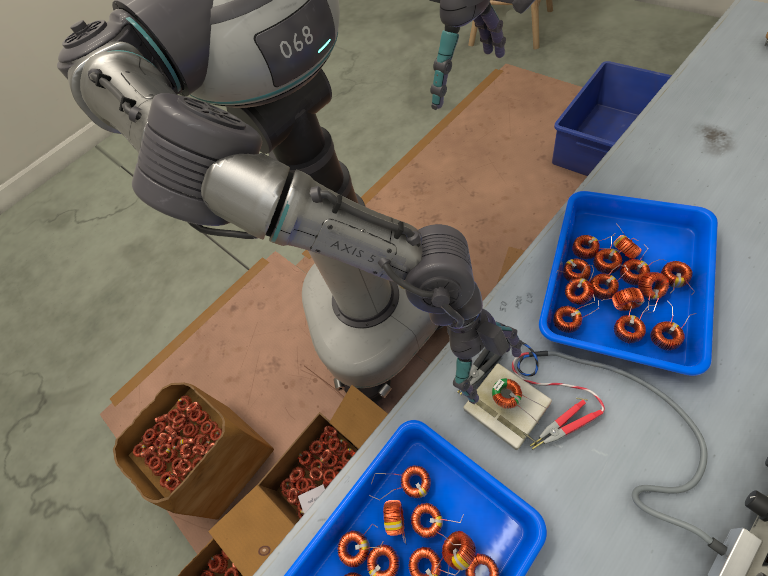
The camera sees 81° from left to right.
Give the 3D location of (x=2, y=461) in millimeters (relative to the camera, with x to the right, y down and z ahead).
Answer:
(-1246, 567, 1461)

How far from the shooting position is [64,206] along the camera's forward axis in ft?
6.88

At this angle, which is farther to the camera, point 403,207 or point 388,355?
point 403,207

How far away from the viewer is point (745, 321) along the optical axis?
57.8 cm

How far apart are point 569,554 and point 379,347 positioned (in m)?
0.70

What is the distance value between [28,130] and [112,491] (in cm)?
174.7

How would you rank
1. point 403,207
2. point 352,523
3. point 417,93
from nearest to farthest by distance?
point 352,523, point 403,207, point 417,93

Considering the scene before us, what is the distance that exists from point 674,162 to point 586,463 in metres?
0.51

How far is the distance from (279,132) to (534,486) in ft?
1.95

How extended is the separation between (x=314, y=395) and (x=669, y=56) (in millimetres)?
1984

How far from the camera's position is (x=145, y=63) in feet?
1.45

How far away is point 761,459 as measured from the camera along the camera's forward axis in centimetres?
49.8

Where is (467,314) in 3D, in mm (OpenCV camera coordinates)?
(77, 24, 411)

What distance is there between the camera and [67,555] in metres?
1.27

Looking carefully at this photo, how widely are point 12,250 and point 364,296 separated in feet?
6.13

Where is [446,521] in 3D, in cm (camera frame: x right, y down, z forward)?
(7.3, 27.2, 52.1)

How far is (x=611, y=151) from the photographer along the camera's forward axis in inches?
30.08

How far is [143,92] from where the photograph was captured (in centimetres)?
38.4

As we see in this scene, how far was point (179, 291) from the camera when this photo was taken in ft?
5.57

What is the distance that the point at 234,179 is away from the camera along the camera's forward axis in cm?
32.9

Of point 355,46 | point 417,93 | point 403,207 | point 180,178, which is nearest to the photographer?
point 180,178

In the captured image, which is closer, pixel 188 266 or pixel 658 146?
pixel 658 146
